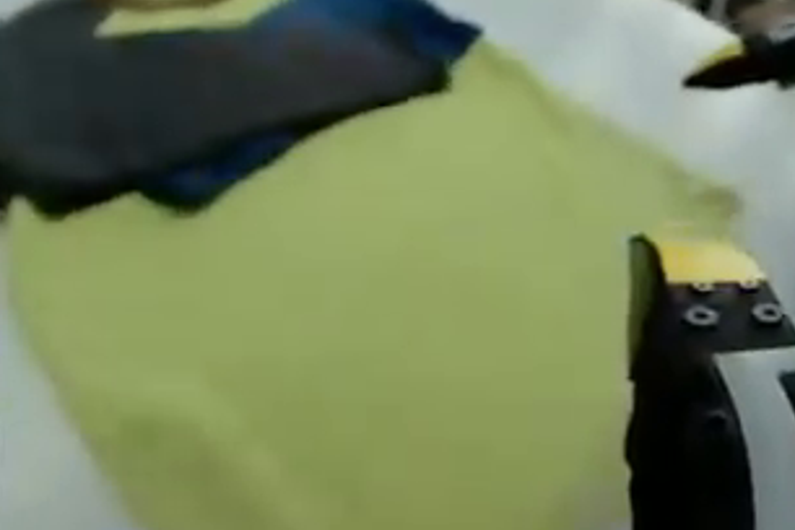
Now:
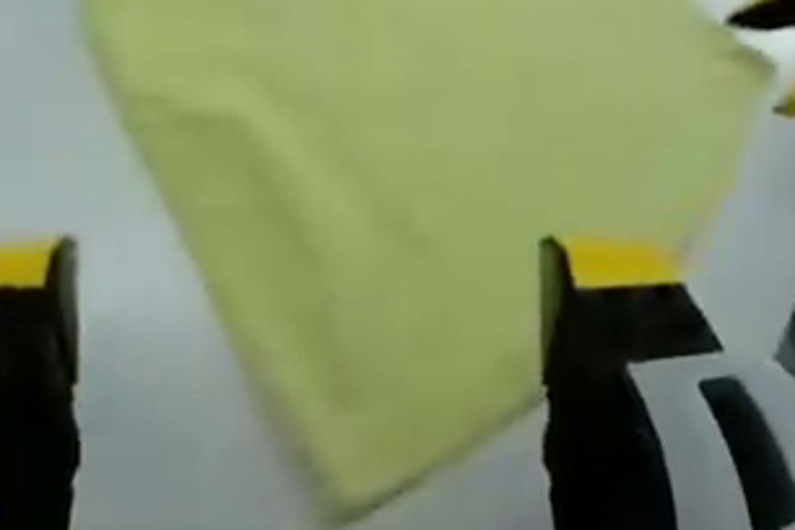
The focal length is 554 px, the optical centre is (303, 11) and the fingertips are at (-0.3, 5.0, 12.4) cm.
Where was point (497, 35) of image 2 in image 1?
[447, 257]
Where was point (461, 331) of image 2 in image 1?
out of view
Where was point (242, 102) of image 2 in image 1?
[185, 396]
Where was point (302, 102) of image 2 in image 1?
[247, 386]
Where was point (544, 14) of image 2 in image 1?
[495, 216]
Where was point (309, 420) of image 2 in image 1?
out of view
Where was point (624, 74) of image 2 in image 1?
[583, 268]
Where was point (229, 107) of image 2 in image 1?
[173, 403]
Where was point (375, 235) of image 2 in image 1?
[339, 518]
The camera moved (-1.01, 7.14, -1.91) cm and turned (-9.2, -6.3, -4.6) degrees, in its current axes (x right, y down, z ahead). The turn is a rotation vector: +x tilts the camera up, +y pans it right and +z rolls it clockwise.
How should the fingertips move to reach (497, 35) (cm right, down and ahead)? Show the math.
Same point in image 1: (447, 257)
Lens distortion: too large to triangulate
Depth ≈ 25.6 cm
Right of the camera ≈ 9.4 cm
Down from the camera ≈ 1.1 cm
Offset = (right, down, depth) - fingertips = (9.4, 1.1, 25.6) - (-0.3, 5.0, 12.4) = (9.7, -3.9, 13.2) cm
If I closed now, would that point be between the fingertips? no
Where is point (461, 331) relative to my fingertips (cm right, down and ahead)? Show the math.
Same point in image 1: out of view, so can't triangulate
Depth ≈ 13.9 cm
Right of the camera ≈ 4.7 cm
Down from the camera ≈ 9.4 cm
Offset = (right, down, depth) - fingertips = (4.7, 9.4, 13.9) - (-0.3, 5.0, 12.4) = (5.0, 4.4, 1.5) cm
If I closed now, would that point be between the fingertips? no
